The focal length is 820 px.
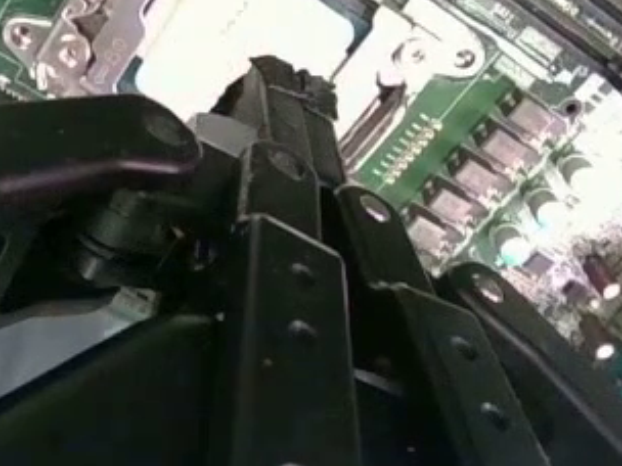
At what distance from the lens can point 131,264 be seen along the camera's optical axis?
0.354 ft

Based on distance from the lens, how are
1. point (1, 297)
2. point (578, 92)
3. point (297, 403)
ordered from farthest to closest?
1. point (578, 92)
2. point (1, 297)
3. point (297, 403)

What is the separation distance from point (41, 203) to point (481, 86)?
142mm

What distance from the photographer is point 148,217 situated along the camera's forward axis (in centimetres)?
10.6

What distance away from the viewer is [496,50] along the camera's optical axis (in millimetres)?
201

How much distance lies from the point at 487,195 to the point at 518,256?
1.8 cm

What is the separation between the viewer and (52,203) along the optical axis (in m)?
0.092

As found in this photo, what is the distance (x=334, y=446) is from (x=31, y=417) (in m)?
0.026

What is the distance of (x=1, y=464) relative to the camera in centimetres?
6.1

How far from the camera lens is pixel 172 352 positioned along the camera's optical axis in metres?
0.082

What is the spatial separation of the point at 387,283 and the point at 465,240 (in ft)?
0.419

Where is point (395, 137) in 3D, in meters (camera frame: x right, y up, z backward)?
(0.022, 0.025, -0.213)

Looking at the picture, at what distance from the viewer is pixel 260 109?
0.139m

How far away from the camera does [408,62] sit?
194mm

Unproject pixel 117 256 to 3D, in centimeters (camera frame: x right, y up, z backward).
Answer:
(-2.6, -0.3, -10.6)

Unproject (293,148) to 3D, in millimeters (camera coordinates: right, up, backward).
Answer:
(-3, 14, -133)

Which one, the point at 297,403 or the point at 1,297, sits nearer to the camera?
the point at 297,403

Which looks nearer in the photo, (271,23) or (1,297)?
(1,297)

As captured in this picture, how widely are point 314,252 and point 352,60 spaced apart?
0.103 meters

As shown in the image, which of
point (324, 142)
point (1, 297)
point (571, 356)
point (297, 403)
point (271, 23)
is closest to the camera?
point (297, 403)

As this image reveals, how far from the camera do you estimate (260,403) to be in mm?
72

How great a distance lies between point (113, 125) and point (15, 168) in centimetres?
2.0

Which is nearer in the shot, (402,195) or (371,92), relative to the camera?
(371,92)
